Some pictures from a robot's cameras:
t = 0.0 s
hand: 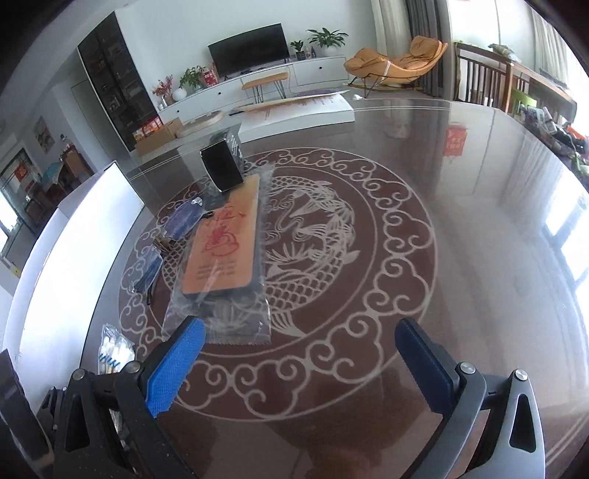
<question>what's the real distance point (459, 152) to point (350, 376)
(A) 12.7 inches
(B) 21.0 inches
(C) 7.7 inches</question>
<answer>(A)</answer>
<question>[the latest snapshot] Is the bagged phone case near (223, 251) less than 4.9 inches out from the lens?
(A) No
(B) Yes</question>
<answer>(A)</answer>
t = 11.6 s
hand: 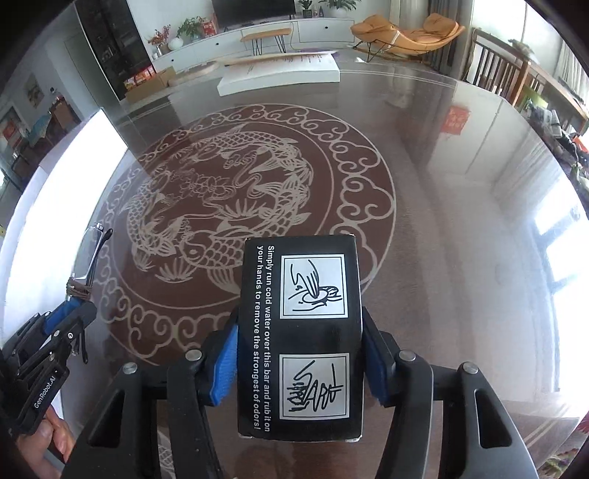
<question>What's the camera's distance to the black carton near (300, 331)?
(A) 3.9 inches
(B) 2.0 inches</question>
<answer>(A)</answer>
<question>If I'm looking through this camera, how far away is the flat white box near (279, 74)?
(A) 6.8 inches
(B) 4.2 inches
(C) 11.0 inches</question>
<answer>(C)</answer>
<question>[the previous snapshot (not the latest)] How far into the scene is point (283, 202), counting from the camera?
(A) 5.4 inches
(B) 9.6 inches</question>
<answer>(B)</answer>
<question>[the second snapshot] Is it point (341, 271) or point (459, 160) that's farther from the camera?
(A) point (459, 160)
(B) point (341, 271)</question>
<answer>(A)</answer>
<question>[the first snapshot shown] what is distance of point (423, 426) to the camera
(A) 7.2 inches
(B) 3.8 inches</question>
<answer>(B)</answer>
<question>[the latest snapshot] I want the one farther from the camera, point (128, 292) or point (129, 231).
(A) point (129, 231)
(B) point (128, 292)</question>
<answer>(A)</answer>
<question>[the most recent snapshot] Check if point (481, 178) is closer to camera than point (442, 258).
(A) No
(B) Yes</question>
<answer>(A)</answer>
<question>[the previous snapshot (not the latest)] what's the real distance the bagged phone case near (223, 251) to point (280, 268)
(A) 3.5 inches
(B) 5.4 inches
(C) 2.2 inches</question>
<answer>(C)</answer>
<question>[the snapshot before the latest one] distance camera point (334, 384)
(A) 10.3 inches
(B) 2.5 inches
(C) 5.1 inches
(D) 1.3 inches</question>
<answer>(C)</answer>
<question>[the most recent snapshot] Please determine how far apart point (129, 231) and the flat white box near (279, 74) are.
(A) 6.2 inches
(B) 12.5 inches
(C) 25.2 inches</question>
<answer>(B)</answer>
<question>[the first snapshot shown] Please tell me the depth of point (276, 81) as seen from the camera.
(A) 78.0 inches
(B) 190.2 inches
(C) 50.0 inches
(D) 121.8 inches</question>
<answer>(A)</answer>
